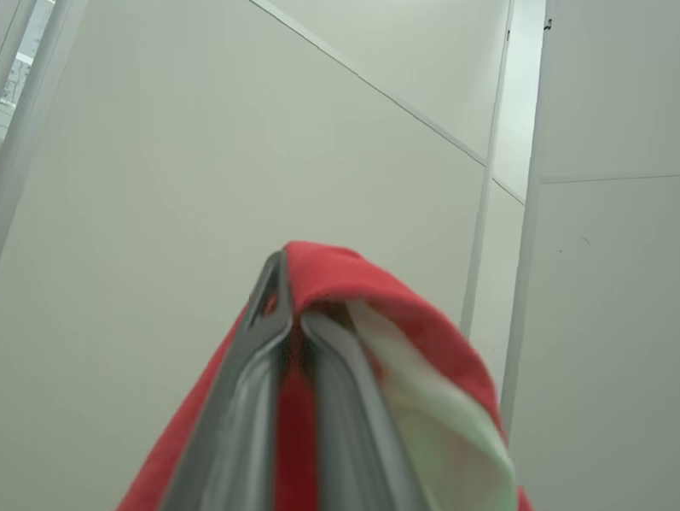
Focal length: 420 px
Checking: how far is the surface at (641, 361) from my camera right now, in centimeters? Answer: 88.6
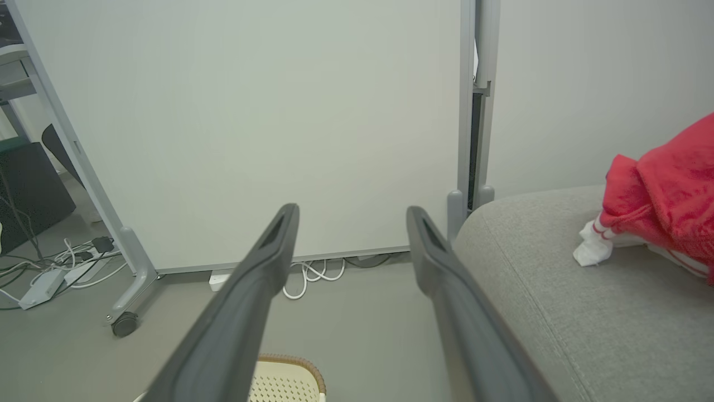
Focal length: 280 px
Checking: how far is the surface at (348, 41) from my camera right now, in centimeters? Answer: 56.1
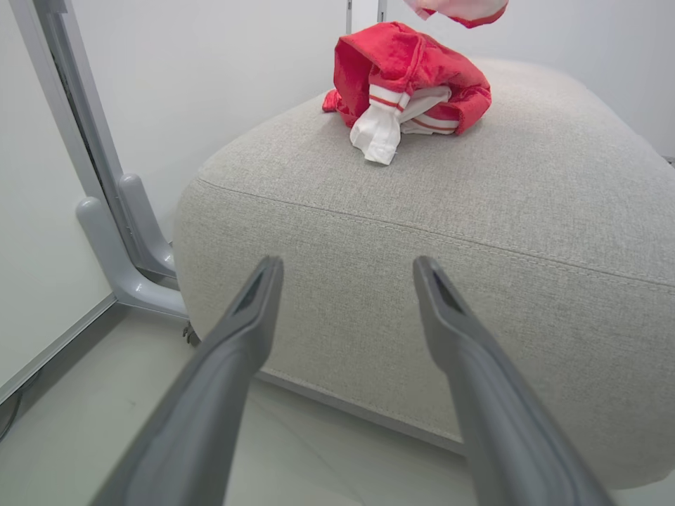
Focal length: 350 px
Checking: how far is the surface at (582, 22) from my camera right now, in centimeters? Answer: 98.8
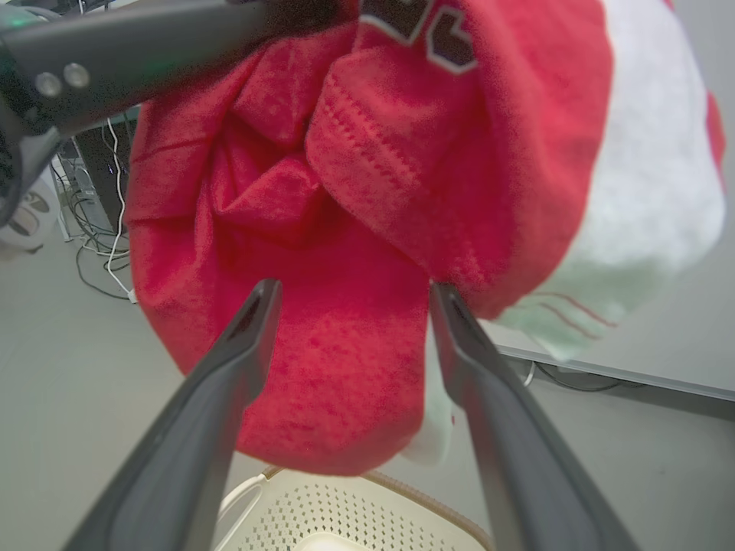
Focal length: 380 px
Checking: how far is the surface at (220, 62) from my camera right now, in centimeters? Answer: 9.3
